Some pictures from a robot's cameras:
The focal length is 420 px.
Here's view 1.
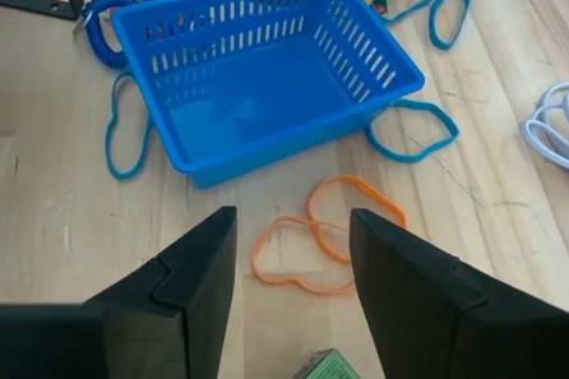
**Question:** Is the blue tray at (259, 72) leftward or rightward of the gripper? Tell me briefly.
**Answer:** Pretty sure it's left.

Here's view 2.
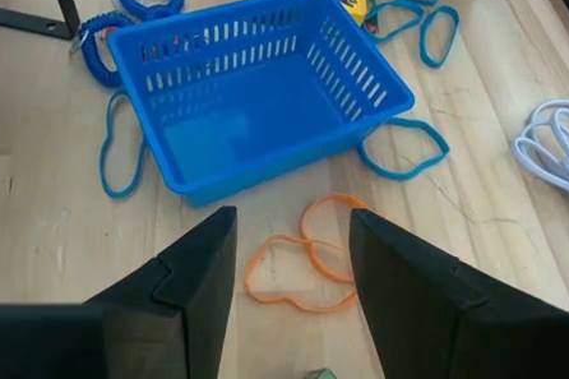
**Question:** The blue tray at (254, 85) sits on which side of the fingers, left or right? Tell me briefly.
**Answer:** Pretty sure it's left.

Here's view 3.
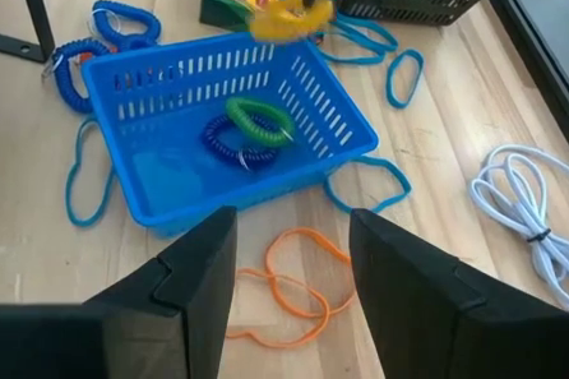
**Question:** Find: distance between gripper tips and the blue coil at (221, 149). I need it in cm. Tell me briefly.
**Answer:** Looks like 17.9 cm.

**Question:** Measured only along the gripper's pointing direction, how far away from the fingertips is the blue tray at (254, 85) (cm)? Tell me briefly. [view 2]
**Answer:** Something like 20.6 cm.

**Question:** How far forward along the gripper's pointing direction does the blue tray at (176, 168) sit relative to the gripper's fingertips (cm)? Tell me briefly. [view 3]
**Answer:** Looks like 16.0 cm.

